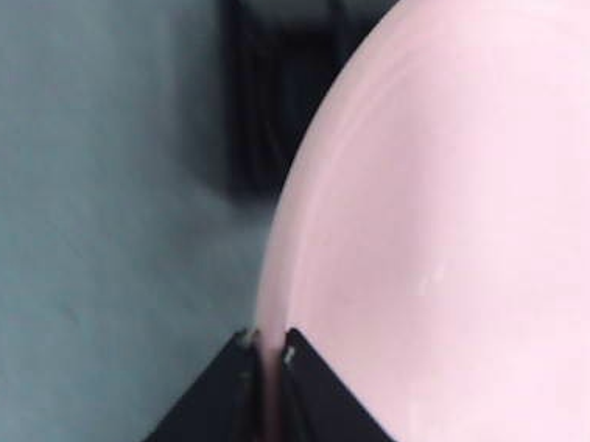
**For this image, determine the depth of the spot at (x=397, y=260). Roughly is fine. Tell me briefly.**
It's 0.15 m away.

**If I drew a straight line from the spot at (x=324, y=125) to the spot at (x=472, y=87), how long would it be? Roughly is fine. Tell me briefly.**
Somewhere around 0.05 m.

**how far is the spot at (x=472, y=103) from the spot at (x=397, y=260) in real life
Roughly is fine. Tell me briefly.**
I'd say 0.04 m.

